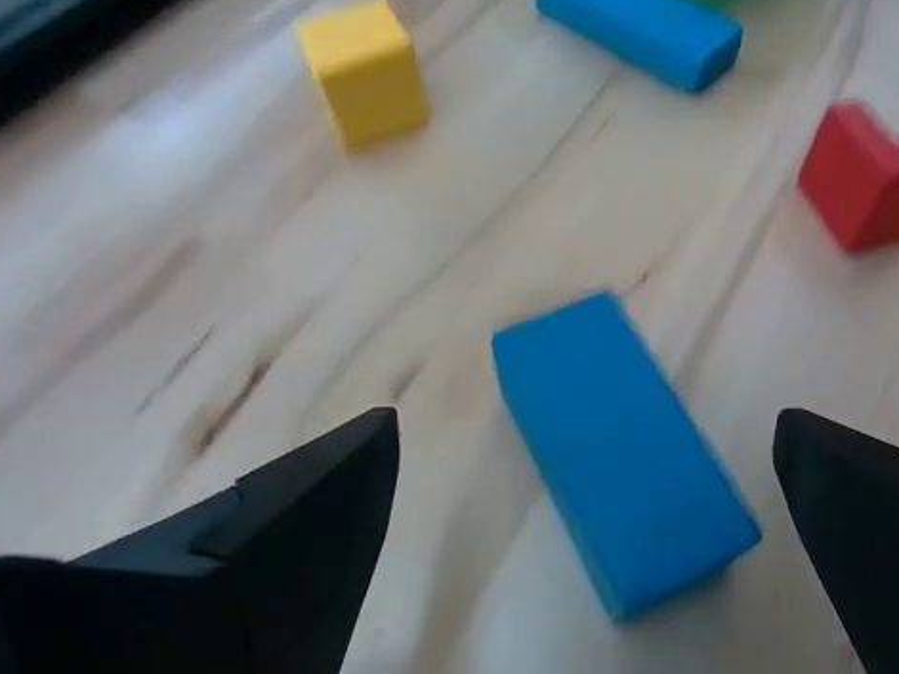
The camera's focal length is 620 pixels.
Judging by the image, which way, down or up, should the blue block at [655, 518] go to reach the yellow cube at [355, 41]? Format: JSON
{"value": "up"}
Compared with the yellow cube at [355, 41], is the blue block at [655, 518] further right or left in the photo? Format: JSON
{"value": "right"}
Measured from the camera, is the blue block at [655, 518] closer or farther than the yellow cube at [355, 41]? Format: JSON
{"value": "closer"}
